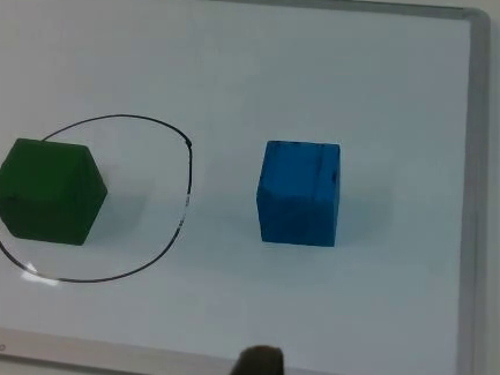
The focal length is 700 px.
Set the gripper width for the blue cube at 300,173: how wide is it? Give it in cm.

5.0 cm

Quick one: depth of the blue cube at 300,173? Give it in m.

0.440 m

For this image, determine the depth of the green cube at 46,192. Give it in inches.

17.2 in

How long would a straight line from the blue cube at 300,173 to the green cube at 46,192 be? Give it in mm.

157 mm

